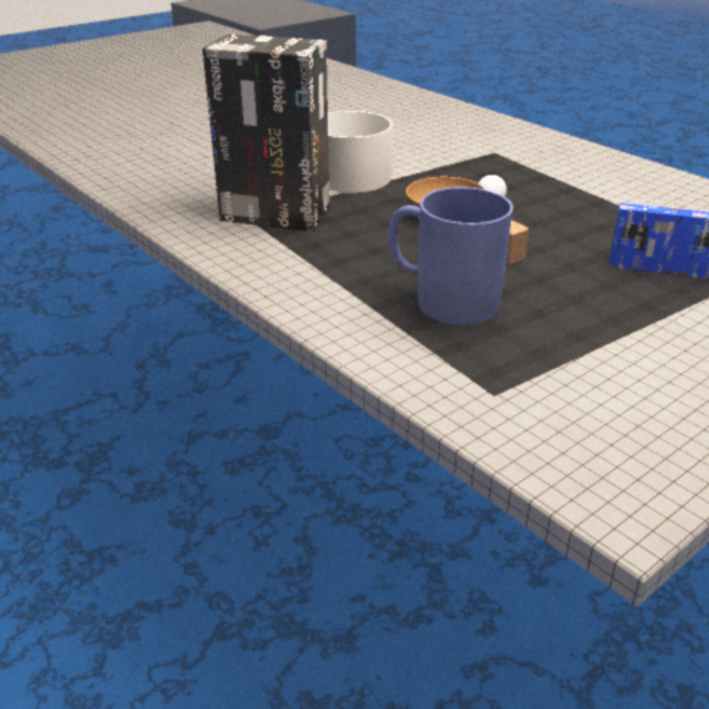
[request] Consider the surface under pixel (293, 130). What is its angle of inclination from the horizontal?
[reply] Approximately 90 degrees
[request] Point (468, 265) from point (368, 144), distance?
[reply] Approximately 14.7 in
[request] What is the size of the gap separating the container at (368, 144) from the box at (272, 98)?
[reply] Approximately 2.3 in
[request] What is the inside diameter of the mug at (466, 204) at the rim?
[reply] Approximately 3.5 in
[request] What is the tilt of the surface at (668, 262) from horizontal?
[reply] Approximately 90 degrees
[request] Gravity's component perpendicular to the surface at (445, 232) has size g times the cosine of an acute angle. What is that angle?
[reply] Approximately 90 degrees
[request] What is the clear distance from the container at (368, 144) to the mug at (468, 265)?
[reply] Approximately 10.5 in
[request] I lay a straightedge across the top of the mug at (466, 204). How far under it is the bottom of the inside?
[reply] Approximately 4.3 in
